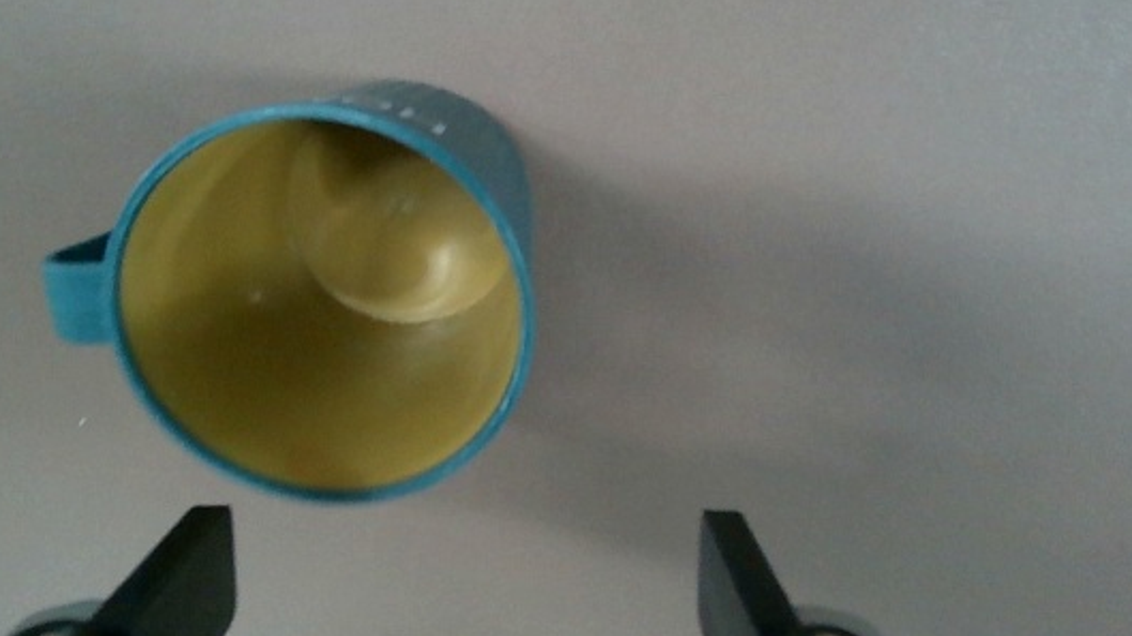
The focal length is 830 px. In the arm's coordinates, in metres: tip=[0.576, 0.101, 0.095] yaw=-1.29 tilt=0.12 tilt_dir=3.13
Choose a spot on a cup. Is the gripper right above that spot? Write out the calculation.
Cup: pixel (307, 290)
Spot straight below the gripper: (503, 347)
Gap right in the picture ≈ -0.058 m
Gap up in the picture ≈ 0.022 m
Picture right, in the arm's axes = (cos(yaw), sin(yaw)) = (cos(-1.29), sin(-1.29)) = (0.277, -0.961)
Picture up, in the arm's axes = (-sin(yaw), cos(yaw)) = (0.961, 0.277)
Move = gap right × picture right + gap up × picture up = -0.058 × (0.277, -0.961) + 0.022 × (0.961, 0.277) = (0.005, 0.062) m
Goal = tip + move = (0.576, 0.101) + (0.005, 0.062) = (0.581, 0.163) m
Distance to move = √(0.005² + 0.062²) = 0.062 m
Lined up (within 0.02 m)? 0.062 ≥ 0.02, so no
